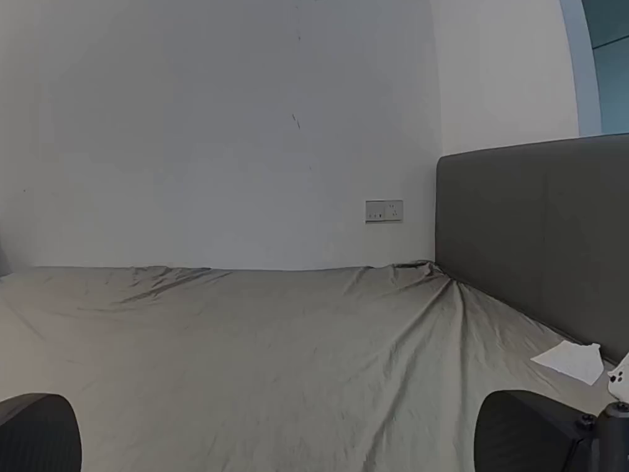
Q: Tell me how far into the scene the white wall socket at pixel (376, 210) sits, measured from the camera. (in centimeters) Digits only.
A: 154.0
